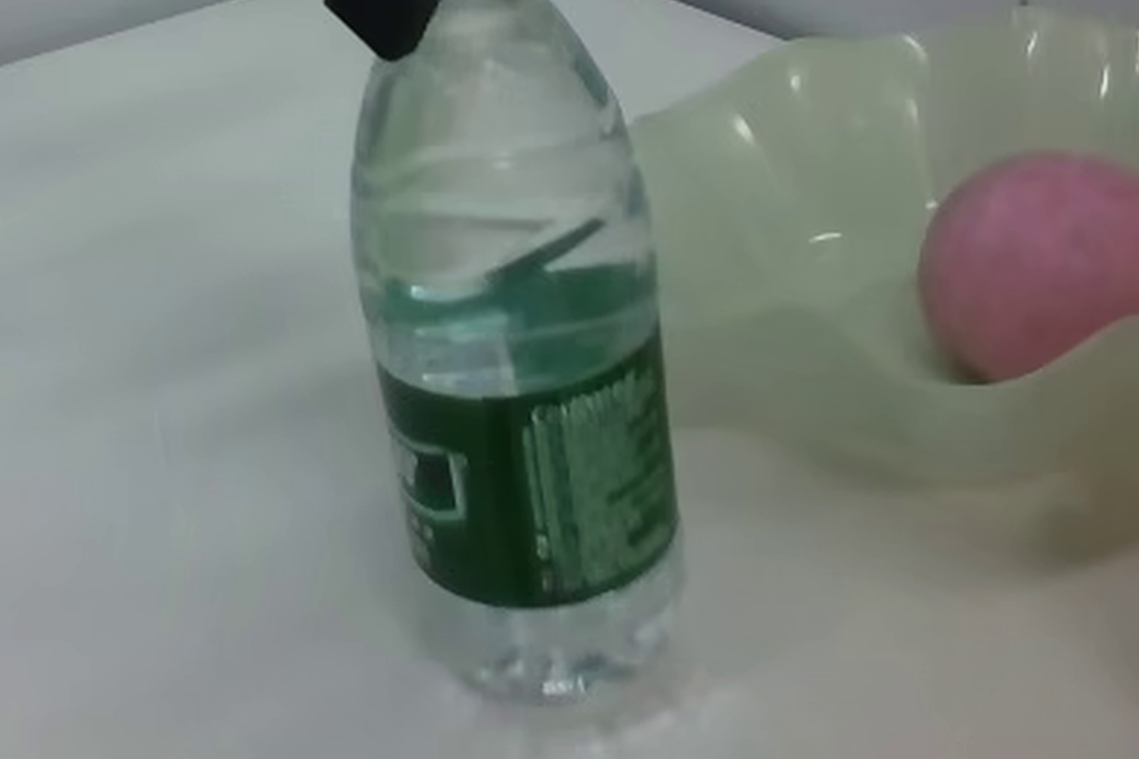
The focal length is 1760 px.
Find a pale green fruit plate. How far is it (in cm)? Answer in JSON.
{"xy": [798, 179], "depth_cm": 55.0}
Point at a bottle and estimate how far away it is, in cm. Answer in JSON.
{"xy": [500, 197], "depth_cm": 34.1}
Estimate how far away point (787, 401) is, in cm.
44.2
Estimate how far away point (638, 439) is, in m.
0.368
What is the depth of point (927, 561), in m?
0.420
